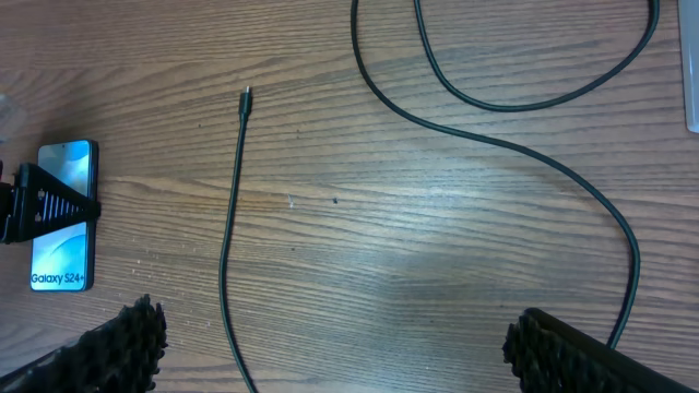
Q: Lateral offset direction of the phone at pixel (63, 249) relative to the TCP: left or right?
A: The phone at pixel (63, 249) lies to the gripper's left.
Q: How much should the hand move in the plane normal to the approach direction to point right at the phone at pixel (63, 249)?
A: In the tool frame, pointing the fingers straight at the phone at pixel (63, 249) calls for a shift of 0.292 m left and 0.130 m down.
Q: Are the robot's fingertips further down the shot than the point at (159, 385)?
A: No.
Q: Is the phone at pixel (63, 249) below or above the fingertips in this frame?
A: In the frame, the phone at pixel (63, 249) is above the fingertips.
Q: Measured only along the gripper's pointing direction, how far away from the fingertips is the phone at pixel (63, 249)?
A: Along the gripper's pointing direction, the phone at pixel (63, 249) lies ahead of the fingertips by 0.231 m.
